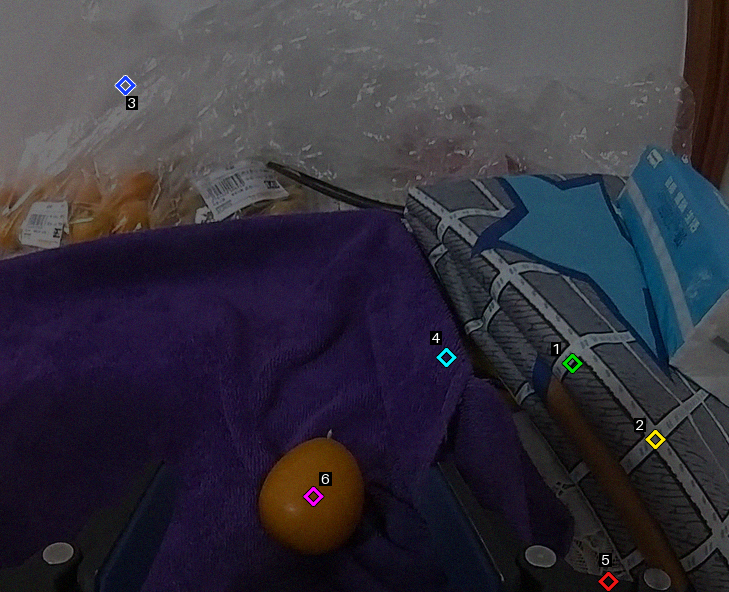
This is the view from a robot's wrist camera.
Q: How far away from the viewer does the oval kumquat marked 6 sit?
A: Looks like 114 mm.
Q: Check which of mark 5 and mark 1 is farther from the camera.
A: My answer is mark 1.
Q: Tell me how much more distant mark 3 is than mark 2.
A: Roughly 183 mm.
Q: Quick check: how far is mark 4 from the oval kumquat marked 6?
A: I get 70 mm.
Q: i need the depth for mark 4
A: Around 156 mm.
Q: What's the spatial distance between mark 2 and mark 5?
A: Roughly 68 mm in a straight line.
